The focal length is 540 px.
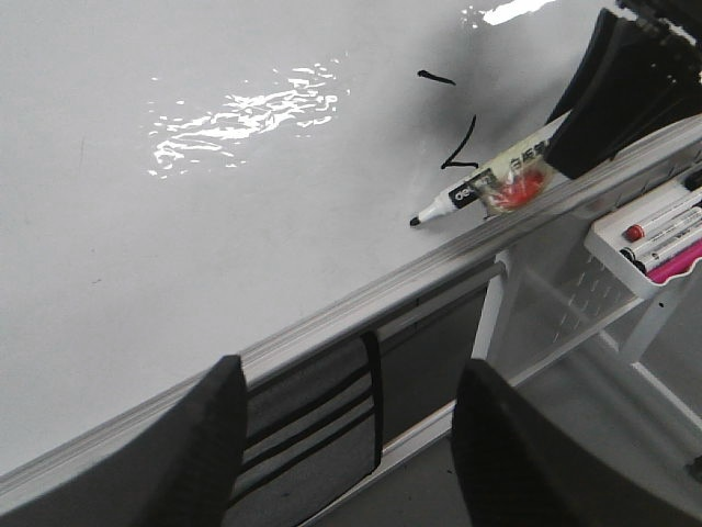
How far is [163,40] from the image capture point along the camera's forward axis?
0.259m

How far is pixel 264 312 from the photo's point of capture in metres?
0.296

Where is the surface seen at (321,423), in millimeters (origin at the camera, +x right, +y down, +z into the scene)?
(-25, 152, 454)

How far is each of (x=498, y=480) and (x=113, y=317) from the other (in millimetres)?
225

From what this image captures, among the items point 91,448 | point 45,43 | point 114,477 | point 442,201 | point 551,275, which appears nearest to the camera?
point 114,477

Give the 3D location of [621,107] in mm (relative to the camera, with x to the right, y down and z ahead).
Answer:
(122, -61, 248)

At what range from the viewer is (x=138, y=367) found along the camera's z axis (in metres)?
0.272

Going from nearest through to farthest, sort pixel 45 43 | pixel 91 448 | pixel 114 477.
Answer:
pixel 114 477 → pixel 45 43 → pixel 91 448

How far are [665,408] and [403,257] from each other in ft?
3.317

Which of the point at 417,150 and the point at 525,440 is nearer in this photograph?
the point at 525,440

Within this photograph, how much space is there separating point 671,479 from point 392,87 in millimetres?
1052

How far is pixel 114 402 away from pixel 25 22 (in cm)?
17.9

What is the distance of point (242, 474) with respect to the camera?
0.435 meters

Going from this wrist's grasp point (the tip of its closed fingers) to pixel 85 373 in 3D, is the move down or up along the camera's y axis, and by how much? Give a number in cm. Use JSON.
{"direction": "down", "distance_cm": 3.0}

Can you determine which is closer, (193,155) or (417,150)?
(193,155)

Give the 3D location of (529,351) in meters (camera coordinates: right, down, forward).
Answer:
(0.223, 0.138, 0.683)

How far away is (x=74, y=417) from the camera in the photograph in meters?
0.264

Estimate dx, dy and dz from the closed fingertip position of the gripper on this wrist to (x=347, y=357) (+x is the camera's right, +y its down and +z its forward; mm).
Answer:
(-3, 56, 302)

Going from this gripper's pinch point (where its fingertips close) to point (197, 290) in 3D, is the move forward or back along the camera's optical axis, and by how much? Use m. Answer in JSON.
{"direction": "forward", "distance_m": 0.163}

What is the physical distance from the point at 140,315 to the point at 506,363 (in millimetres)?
500

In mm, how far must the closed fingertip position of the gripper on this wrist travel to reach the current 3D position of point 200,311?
182

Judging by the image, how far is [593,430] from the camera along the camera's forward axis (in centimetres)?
108.2

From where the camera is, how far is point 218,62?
269 mm

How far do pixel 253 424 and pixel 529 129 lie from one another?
0.283m

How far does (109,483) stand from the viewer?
0.068m

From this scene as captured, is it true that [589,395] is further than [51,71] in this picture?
Yes

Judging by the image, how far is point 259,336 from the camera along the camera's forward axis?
29.7 centimetres
